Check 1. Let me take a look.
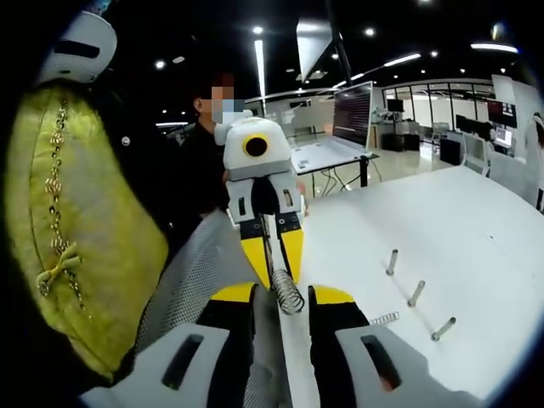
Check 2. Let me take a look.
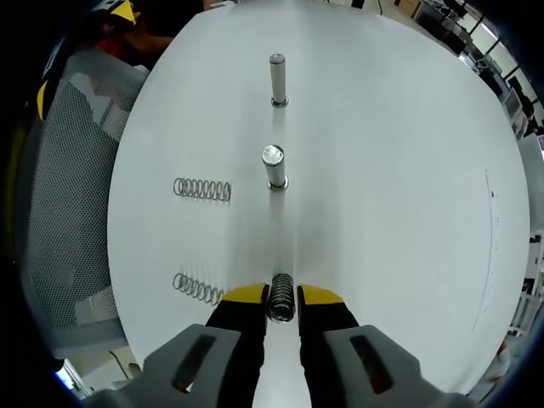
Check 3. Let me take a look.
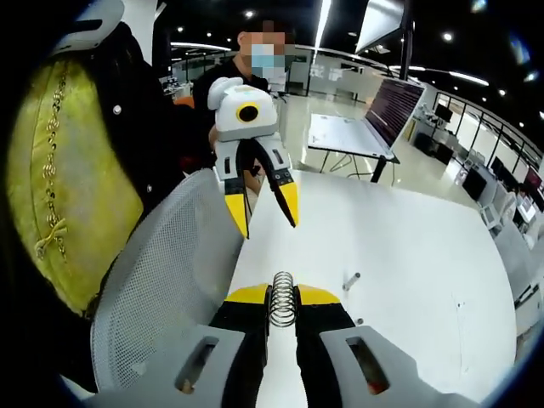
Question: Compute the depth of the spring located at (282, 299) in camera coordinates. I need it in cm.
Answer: approx. 11.1cm

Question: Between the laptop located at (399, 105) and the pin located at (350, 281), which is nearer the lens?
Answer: the pin

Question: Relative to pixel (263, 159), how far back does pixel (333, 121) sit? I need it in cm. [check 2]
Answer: approx. 6.2cm

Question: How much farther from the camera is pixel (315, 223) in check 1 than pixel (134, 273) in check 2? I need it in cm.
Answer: 36.3cm

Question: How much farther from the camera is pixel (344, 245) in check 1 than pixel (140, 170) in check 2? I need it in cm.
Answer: 24.1cm

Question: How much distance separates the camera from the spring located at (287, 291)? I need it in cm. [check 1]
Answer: approx. 11.8cm

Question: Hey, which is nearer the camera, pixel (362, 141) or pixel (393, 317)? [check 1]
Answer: pixel (393, 317)

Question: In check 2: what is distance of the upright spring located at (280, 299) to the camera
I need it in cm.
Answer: approx. 9.7cm

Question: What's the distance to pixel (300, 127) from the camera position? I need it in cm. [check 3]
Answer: approx. 344.1cm

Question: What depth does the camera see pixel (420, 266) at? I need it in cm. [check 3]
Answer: approx. 34.6cm

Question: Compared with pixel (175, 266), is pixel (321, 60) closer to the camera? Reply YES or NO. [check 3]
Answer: NO

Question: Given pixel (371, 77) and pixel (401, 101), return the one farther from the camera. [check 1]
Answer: pixel (371, 77)

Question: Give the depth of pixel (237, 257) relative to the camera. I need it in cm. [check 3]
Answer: approx. 38.5cm

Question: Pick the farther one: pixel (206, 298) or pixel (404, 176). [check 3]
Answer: pixel (404, 176)

